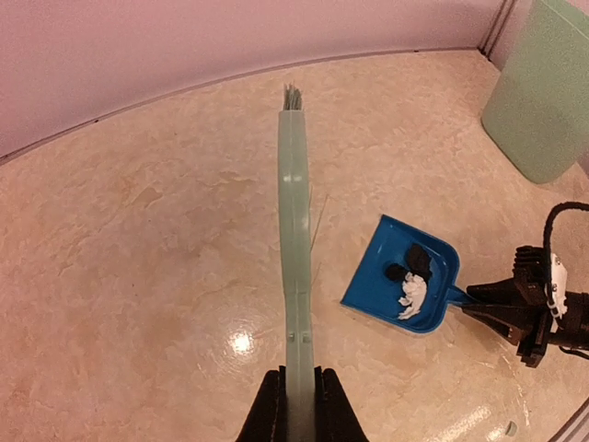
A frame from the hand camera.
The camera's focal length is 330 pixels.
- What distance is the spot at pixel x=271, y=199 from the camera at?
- Depth: 403 millimetres.
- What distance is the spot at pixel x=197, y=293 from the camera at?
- Depth: 342 millimetres.
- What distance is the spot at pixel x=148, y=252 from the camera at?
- Depth: 361 millimetres.
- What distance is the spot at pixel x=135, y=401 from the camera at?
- Depth: 279 millimetres.
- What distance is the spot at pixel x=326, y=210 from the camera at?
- Depth: 400 millimetres.
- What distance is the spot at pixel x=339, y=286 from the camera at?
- Depth: 354 millimetres.
